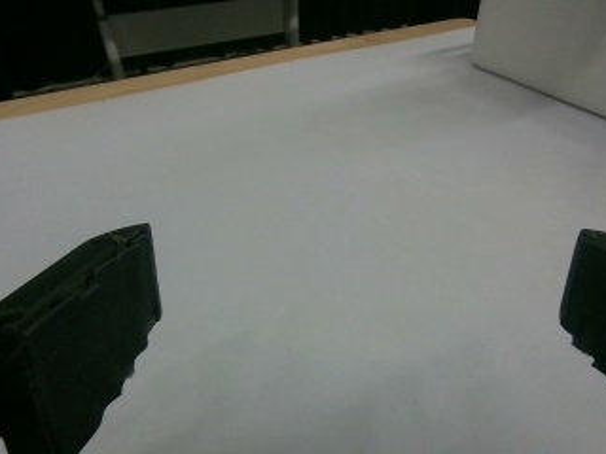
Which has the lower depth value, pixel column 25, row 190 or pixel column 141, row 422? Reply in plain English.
Going with pixel column 141, row 422.
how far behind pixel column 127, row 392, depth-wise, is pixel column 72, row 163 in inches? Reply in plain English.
My estimate is 5.1 inches.
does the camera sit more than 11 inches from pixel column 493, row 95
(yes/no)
yes
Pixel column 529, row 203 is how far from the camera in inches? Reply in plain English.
Looks like 10.4 inches.
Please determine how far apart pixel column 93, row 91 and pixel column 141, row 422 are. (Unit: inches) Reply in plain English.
Around 15.4 inches.
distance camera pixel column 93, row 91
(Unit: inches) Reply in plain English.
The depth is 17.5 inches.
